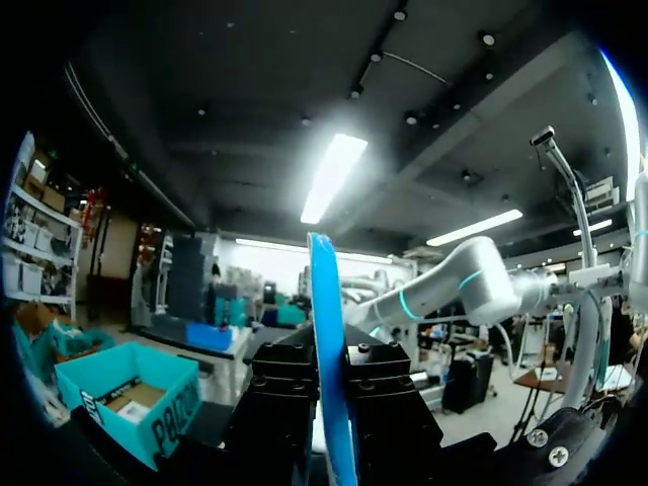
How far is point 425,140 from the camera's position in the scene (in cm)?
204.2

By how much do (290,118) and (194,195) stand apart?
2.757 m

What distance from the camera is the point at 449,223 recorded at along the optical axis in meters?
4.149

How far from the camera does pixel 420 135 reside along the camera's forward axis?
213.6 centimetres

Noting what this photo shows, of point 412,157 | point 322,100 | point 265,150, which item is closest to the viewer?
point 322,100

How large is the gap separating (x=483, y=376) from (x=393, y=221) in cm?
364.2

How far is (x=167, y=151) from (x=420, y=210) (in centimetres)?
480.0

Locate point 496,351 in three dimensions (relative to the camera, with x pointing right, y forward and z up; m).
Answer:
(3.177, 2.802, -1.950)

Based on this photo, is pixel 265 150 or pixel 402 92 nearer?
pixel 402 92

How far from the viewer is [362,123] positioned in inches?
89.01

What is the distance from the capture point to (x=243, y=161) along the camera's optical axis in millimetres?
3059

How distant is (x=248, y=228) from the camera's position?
16.195 feet

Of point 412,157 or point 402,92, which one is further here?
point 412,157

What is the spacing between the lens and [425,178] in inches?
112.35

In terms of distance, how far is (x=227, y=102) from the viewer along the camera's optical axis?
77.50 inches

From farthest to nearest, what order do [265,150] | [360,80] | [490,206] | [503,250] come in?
[503,250] > [490,206] > [265,150] > [360,80]

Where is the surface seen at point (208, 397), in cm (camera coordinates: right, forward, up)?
(-96.4, 118.9, -117.2)

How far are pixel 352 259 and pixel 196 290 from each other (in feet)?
12.649

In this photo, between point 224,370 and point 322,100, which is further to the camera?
point 322,100

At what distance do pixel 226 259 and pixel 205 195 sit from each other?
5.462 ft

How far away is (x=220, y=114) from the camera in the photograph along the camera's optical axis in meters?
2.149

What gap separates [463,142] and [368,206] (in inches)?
76.31

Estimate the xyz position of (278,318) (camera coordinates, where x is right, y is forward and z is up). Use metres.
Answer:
(-0.695, 2.775, -0.943)
